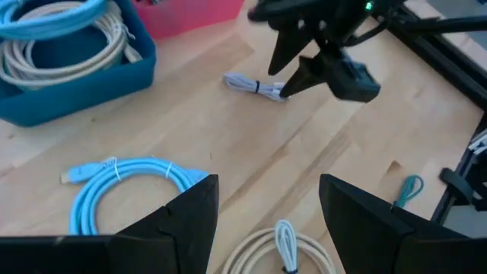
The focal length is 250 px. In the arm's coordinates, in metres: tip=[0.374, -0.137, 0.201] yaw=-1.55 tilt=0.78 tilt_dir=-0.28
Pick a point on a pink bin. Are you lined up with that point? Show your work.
Pink bin: pixel (171, 17)
Spot straight below the gripper: (205, 217)
Gap right in the picture ≈ -0.069 m
Gap up in the picture ≈ 0.267 m
Picture right, in the arm's axes = (cos(yaw), sin(yaw)) = (cos(-1.55), sin(-1.55)) = (0.021, -1.000)
Picture up, in the arm's axes = (-sin(yaw), cos(yaw)) = (1.000, 0.021)
Move = gap right × picture right + gap up × picture up = -0.069 × (0.021, -1.000) + 0.267 × (1.000, 0.021) = (0.266, 0.075) m
Target = tip + move = (0.374, -0.137) + (0.266, 0.075) = (0.640, -0.062) m
Distance to move = √(0.266² + 0.075²) = 0.276 m
Lined up (within 0.02 m)? 0.276 ≥ 0.02, so no
